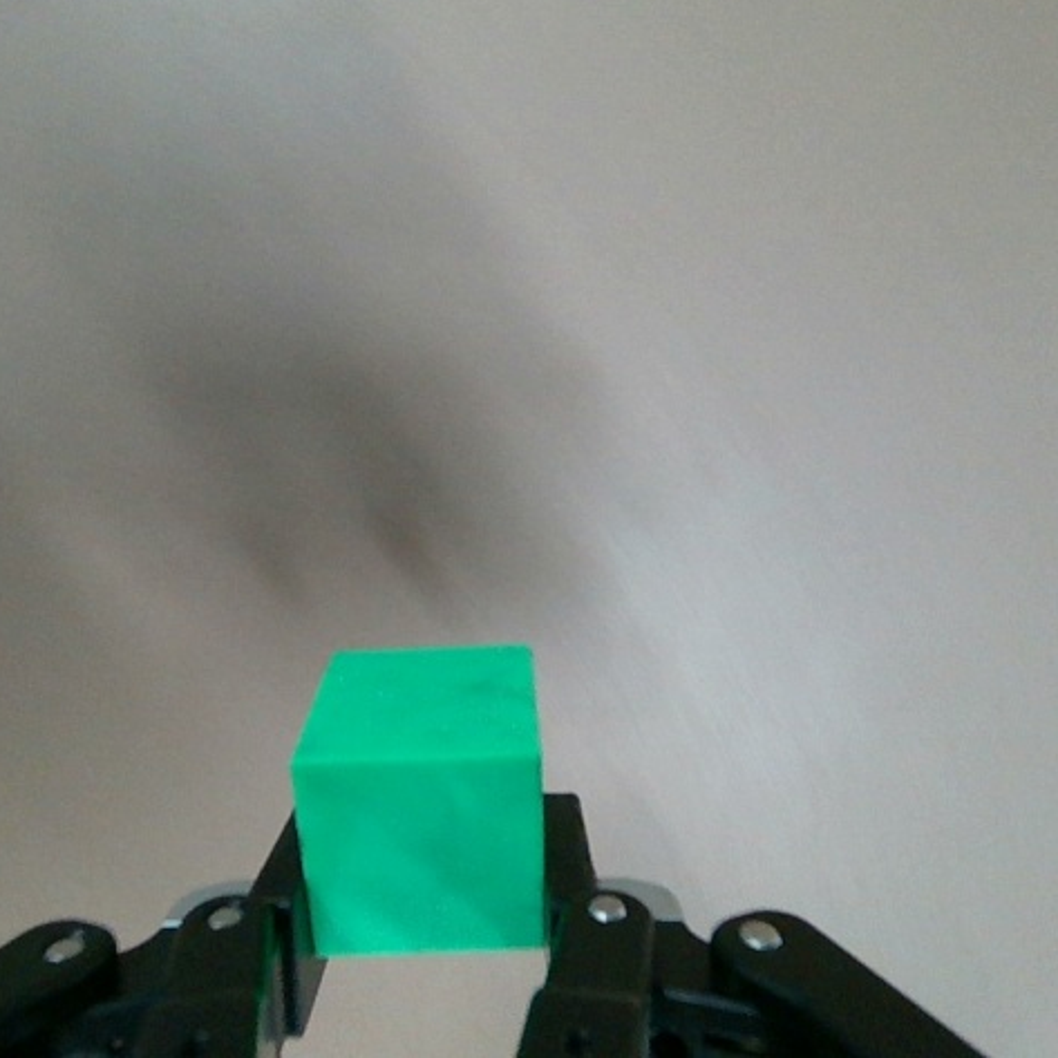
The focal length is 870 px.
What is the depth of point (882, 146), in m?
0.246
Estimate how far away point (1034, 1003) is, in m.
0.269
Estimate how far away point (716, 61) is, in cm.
24.5
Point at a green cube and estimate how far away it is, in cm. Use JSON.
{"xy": [417, 754], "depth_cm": 12.6}
